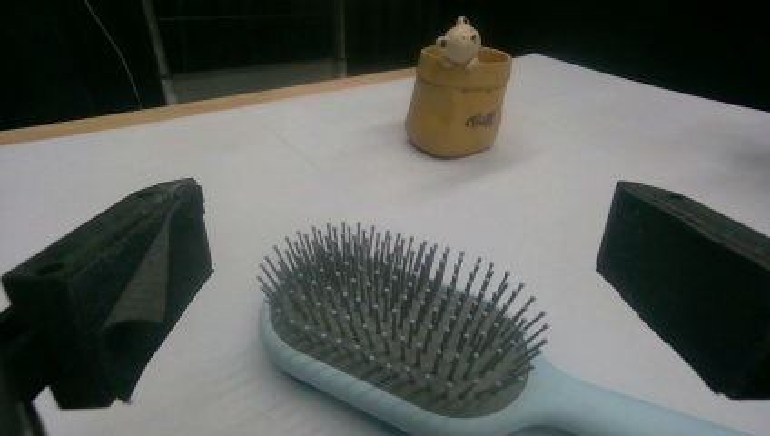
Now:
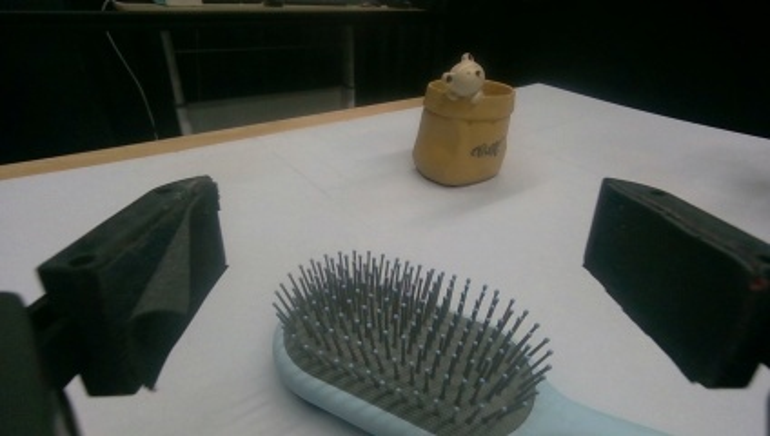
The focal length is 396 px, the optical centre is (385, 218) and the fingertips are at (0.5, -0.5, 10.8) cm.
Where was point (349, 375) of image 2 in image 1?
[337, 350]
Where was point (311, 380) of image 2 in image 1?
[298, 356]
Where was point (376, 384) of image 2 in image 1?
[366, 359]
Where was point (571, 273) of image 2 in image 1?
[567, 246]
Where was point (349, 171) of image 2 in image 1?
[340, 143]
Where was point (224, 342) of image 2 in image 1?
[208, 318]
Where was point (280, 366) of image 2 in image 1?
[266, 341]
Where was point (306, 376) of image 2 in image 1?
[293, 352]
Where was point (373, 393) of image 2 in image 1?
[363, 369]
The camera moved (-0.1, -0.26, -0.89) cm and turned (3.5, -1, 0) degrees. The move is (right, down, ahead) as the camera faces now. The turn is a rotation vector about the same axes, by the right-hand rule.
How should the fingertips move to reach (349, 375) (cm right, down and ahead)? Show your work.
Same point in image 1: (337, 350)
Lens distortion: small
Without the rotation = (337, 350) rotated by (-3.5, 1, 0) degrees = (343, 377)
Disparity in x = 343 - 349 = -6 px, too small to triangulate
Estimated depth: about 15.0 cm
Right of the camera = (x - centre x) * depth / focal length = (349 - 385) * 15.0 / 396 = -1.4 cm
Down from the camera = (y - centre y) * depth / focal length = (375 - 218) * 15.0 / 396 = 5.9 cm
From the fingertips = (right, down, depth) - fingertips = (-1.4, 5.9, 15.0) - (0.5, -0.5, 10.8) = (-1.9, 6.4, 4.2) cm
If I closed now, would that point be between the fingertips? no
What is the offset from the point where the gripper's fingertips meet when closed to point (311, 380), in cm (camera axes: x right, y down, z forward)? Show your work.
Same point in image 1: (298, 356)
Lens distortion: small
Without the rotation = (298, 356) rotated by (-3.5, 1, 0) degrees = (303, 383)
Disparity in x = 303 - 311 = -8 px, too small to triangulate
Estimated depth: about 15.4 cm
Right of the camera = (x - centre x) * depth / focal length = (311 - 385) * 15.4 / 396 = -2.9 cm
Down from the camera = (y - centre y) * depth / focal length = (380 - 218) * 15.4 / 396 = 6.3 cm
From the fingertips = (right, down, depth) - fingertips = (-2.9, 6.3, 15.4) - (0.5, -0.5, 10.8) = (-3.4, 6.8, 4.6) cm
If I closed now, would that point be between the fingertips? no
